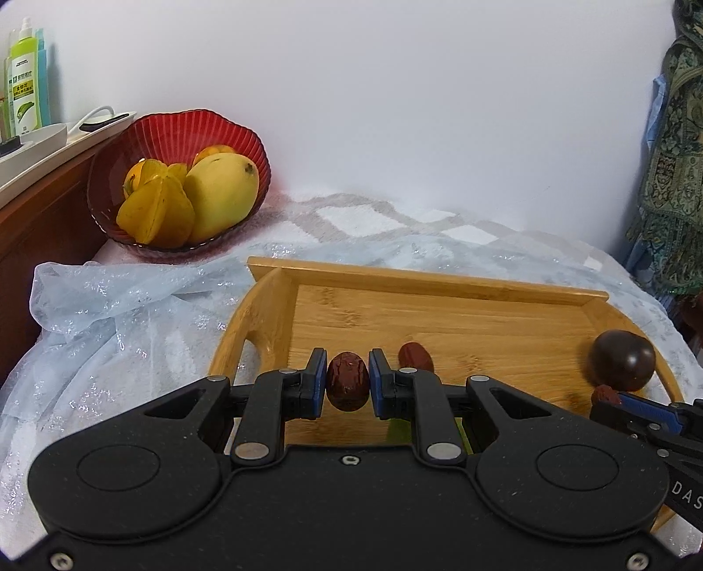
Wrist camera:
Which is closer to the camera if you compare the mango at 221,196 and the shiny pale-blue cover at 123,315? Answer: The shiny pale-blue cover.
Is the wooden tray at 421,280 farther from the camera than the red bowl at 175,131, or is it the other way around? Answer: The red bowl.
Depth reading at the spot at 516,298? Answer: About 28.4 centimeters.
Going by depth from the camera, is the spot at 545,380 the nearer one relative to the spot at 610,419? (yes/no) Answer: No.
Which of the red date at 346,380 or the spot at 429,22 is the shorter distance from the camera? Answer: The red date at 346,380.
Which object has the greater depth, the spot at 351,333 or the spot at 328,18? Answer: The spot at 328,18.
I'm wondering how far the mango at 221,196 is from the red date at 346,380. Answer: About 23.4 centimeters.
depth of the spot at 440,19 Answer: About 33.8 centimeters.
